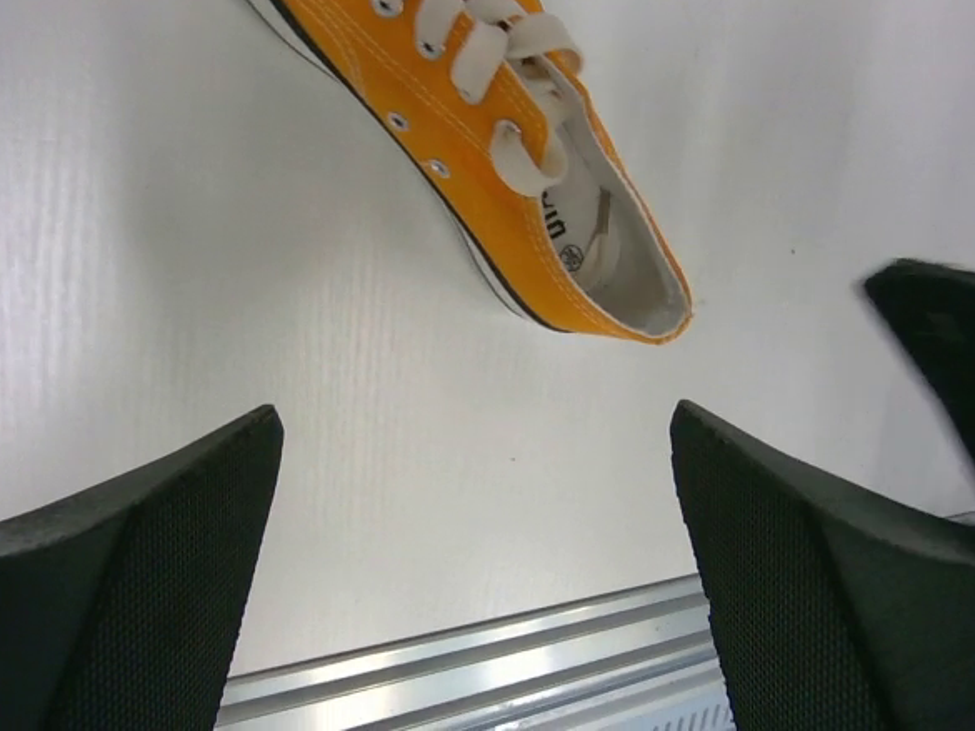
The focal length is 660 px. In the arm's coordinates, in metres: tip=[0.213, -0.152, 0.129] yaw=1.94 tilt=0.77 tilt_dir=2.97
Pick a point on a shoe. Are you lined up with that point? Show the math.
Shoe: at (429, 22)
Going straight down, the gripper lands at: (332, 316)
Error right in the picture ≈ 0.018 m
Error up in the picture ≈ 0.096 m
Picture right, in the arm's axes = (cos(yaw), sin(yaw)) = (cos(1.94), sin(1.94)) = (-0.361, 0.933)
Picture up, in the arm's axes = (-sin(yaw), cos(yaw)) = (-0.933, -0.361)
Move = error right × picture right + error up × picture up = 0.018 × (-0.361, 0.933) + 0.096 × (-0.933, -0.361) = (-0.096, -0.018) m
Target = tip + move = (0.213, -0.152) + (-0.096, -0.018) = (0.117, -0.170) m
Distance to move = √((-0.096)² + (-0.018)²) = 0.098 m
Lined up (within 0.02 m)? 0.098 ≥ 0.02, so no
